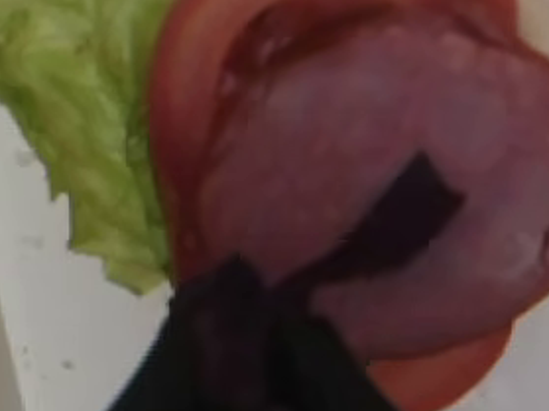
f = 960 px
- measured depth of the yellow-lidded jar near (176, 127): No yellow-lidded jar in view.
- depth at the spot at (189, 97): 15.4 cm.
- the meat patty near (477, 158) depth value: 14.9 cm.
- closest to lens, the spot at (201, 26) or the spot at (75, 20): The spot at (201, 26).
